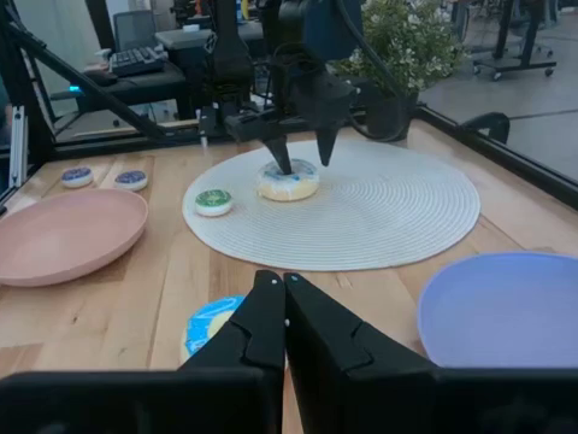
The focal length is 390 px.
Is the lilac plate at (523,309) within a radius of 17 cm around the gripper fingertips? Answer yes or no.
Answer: No.
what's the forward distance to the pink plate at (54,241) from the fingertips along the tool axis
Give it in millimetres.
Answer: 332 mm.
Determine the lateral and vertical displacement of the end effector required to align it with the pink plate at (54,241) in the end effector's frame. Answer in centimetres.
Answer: 23.6 cm left / 13.2 cm down.
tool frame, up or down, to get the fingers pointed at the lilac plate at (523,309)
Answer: Down.
